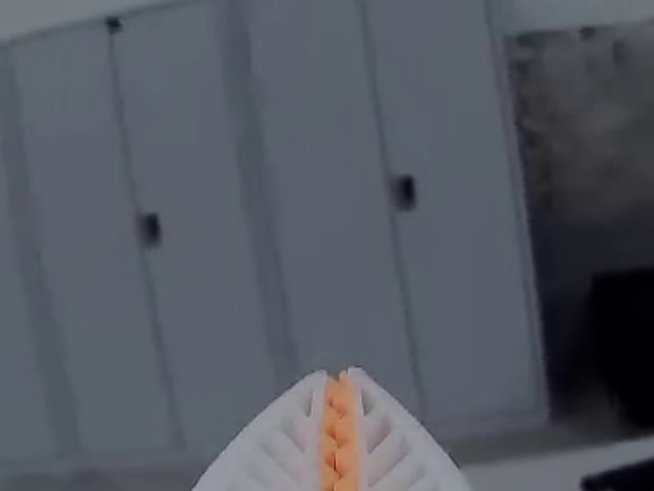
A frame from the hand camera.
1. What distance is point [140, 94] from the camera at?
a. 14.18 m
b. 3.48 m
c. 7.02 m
b. 3.48 m
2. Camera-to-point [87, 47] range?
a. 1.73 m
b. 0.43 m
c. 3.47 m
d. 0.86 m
c. 3.47 m
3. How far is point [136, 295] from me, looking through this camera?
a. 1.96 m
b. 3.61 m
b. 3.61 m
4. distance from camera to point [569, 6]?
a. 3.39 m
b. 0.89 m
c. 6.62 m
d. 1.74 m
a. 3.39 m
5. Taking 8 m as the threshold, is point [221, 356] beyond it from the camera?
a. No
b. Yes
a. No
